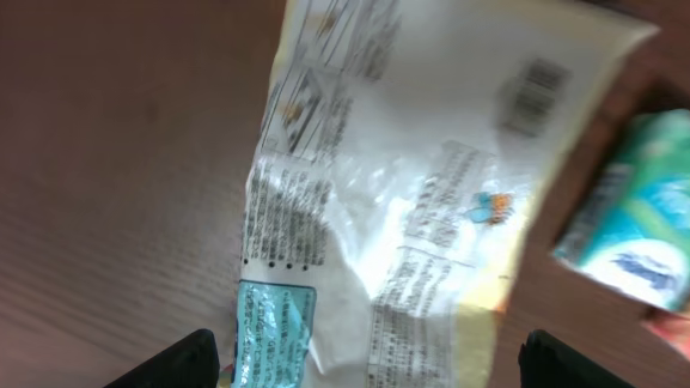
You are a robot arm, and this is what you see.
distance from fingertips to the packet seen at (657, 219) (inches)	5.3
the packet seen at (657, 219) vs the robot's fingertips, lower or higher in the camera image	higher
